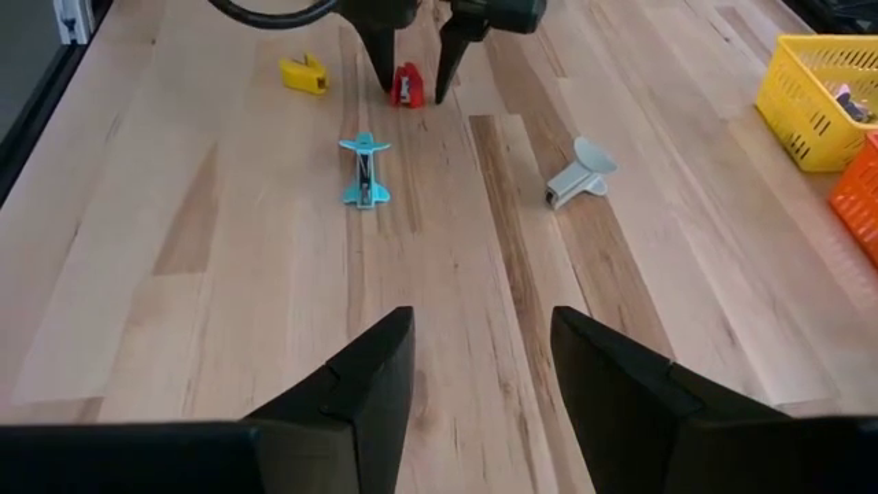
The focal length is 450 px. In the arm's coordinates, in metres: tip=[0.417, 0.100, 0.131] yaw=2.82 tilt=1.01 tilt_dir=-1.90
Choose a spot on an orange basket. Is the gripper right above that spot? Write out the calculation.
Orange basket: pixel (855, 192)
Going straight down, the gripper lands at: (466, 451)
Gap right in the image ≈ 0.278 m
Gap up in the image ≈ 0.168 m
Image right, in the arm's axes = (cos(yaw), sin(yaw)) = (cos(2.82), sin(2.82)) = (-0.949, 0.316)
Image up, in the arm's axes = (-sin(yaw), cos(yaw)) = (-0.316, -0.949)
Move = gap right * image right + gap up * image up = 0.278 * (-0.949, 0.316) + 0.168 * (-0.316, -0.949) = (-0.317, -0.072) m
Goal = tip + move = (0.417, 0.100) + (-0.317, -0.072) = (0.100, 0.028) m
Length of the move = sqrt((-0.317)^2 + (-0.072)^2) = 0.325 m
Lined up (within 0.02 m)? 0.325 >= 0.02, so no
